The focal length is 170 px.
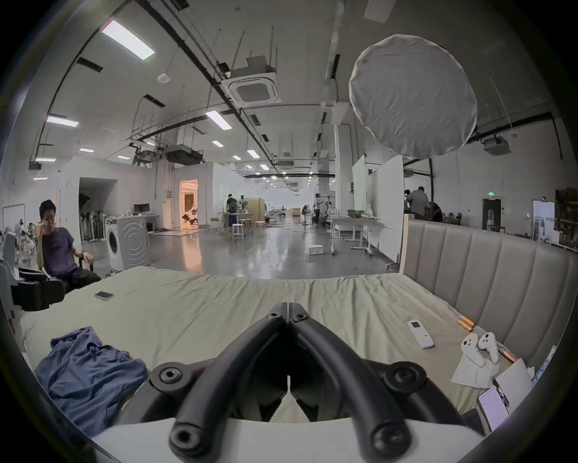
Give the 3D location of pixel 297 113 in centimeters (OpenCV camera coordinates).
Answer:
(32.9, -465.8, 572.0)

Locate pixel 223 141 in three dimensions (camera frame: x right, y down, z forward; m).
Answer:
(-3.016, -4.096, 6.756)

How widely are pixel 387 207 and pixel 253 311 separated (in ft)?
9.895

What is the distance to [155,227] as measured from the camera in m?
5.918

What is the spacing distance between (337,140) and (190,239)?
19.736 ft

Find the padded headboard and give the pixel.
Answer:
(484, 281)

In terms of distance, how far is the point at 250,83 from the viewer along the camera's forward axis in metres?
2.325

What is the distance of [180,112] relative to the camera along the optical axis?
452.4cm

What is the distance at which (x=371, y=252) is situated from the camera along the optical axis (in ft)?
10.286

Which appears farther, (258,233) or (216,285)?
(258,233)

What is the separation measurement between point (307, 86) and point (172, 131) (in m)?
5.798

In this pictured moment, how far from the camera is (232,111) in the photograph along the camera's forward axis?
3670 mm

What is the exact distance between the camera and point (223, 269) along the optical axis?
2485mm

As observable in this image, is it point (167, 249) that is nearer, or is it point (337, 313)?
point (337, 313)

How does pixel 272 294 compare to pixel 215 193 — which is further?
pixel 215 193

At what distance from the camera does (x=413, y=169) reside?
721.9 cm

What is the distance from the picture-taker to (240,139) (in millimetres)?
6654

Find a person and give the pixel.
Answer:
(56,250)

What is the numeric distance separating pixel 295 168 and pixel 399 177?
19.127 feet
